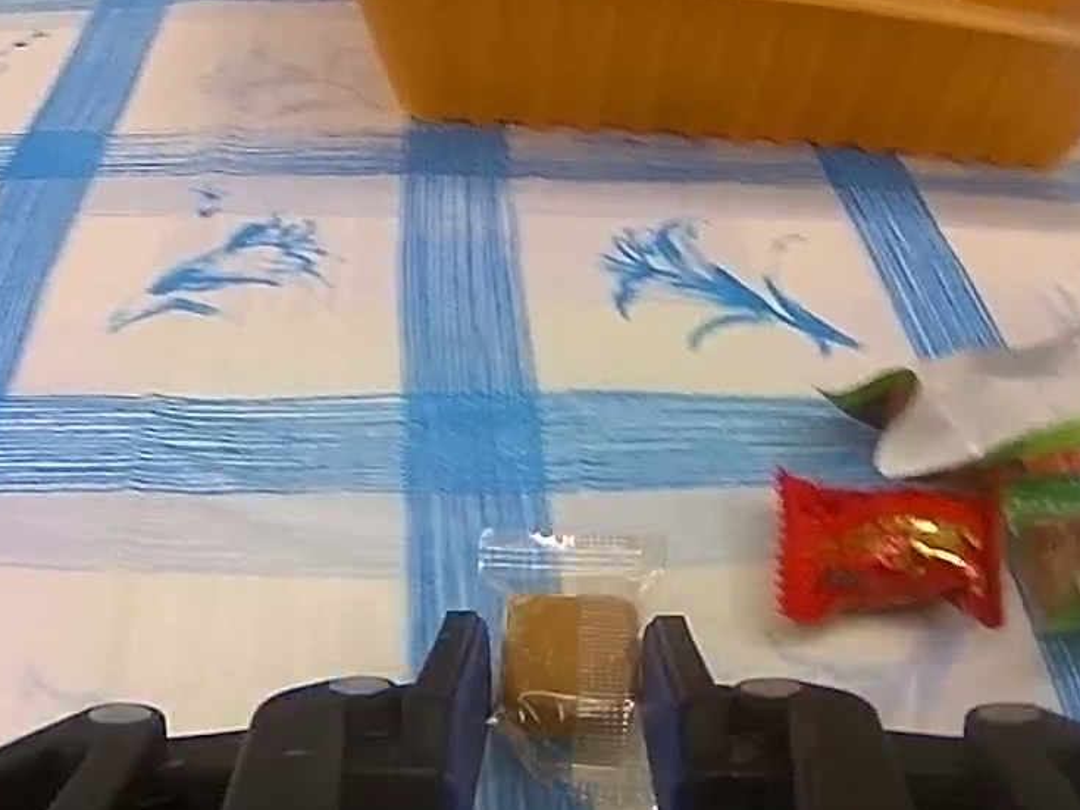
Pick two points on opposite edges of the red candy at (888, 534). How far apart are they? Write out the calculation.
True size ≈ 2.4 cm
Opposite edges: (888, 485), (888, 613)
Size in pixels = 613 − 485 = 128 px
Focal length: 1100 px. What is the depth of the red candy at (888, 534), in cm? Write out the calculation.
Depth = focal length × true size ÷ size in pixels = 1100 × 2.4 ÷ 128 = 20.6 cm
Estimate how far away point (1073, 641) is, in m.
0.197
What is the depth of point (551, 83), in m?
0.296
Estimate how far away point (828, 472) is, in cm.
22.6
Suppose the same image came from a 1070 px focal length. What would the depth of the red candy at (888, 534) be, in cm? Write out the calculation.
Depth = focal length × true size ÷ size in pixels = 1070 × 2.4 ÷ 128 = 20.1 cm
